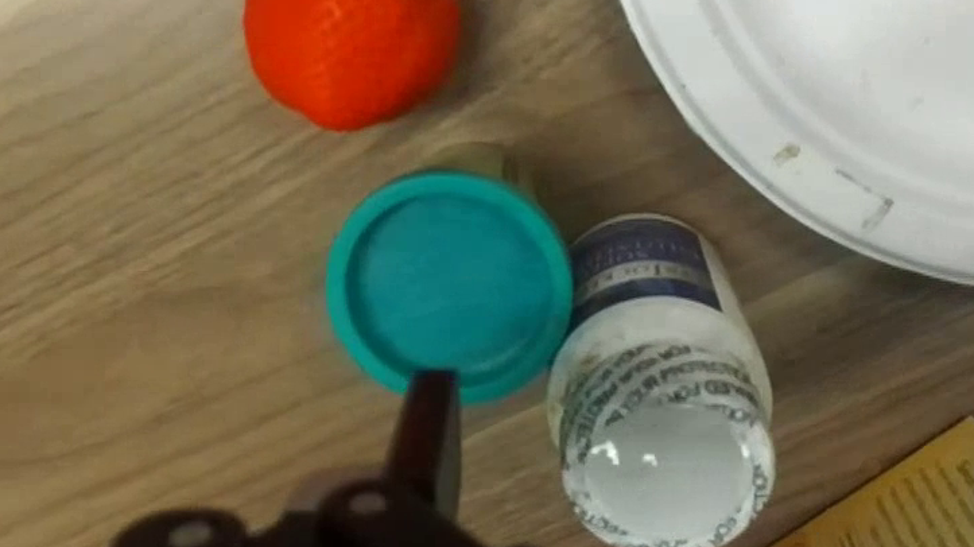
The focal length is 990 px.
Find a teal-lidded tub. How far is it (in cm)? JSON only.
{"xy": [449, 283], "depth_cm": 20.6}
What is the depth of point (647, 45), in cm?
21.7
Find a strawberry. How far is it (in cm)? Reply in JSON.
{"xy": [352, 20], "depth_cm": 19.5}
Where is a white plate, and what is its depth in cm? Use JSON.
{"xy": [928, 20], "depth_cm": 23.0}
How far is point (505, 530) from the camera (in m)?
0.289
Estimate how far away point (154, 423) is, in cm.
28.0
